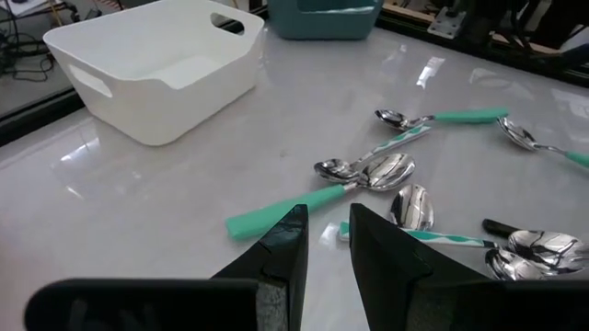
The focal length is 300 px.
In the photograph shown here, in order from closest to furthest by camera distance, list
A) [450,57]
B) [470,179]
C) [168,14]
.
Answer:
1. [470,179]
2. [168,14]
3. [450,57]

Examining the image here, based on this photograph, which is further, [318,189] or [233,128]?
[233,128]

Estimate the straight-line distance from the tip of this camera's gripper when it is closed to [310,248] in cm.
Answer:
14.2

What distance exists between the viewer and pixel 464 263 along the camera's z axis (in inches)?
9.67

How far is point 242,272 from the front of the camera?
6.0cm

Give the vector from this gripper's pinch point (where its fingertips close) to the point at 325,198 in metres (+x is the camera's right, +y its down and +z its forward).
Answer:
(0.015, 0.008, 0.159)

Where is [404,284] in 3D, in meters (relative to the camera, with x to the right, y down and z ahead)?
(0.022, 0.024, 0.060)

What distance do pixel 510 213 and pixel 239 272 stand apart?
1.058 feet

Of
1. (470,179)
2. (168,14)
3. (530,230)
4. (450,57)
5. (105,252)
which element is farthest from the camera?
(450,57)

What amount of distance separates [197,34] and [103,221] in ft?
0.962

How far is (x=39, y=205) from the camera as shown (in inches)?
9.64

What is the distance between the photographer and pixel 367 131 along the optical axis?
1.189 ft

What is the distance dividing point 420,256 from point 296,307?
32mm

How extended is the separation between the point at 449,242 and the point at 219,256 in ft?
0.617

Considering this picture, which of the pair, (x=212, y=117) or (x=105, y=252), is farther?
(x=212, y=117)

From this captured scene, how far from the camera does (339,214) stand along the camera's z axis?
0.270 meters

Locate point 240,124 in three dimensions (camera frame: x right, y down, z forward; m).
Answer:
(-0.065, -0.051, 0.347)

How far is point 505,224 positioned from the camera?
0.272 m

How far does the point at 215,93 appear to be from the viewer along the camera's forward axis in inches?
13.20

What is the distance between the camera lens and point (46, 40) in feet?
0.922

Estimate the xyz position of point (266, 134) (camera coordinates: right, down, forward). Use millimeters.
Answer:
(-35, -38, 339)

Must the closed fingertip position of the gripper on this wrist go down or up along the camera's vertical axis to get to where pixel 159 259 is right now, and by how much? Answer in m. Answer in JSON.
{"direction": "down", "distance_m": 0.050}

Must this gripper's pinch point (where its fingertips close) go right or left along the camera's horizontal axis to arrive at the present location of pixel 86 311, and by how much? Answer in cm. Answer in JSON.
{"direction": "left", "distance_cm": 3.6}

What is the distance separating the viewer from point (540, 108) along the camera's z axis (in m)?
0.448

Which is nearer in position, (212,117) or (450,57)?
(212,117)

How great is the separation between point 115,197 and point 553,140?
518 millimetres

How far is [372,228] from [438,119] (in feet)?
1.133
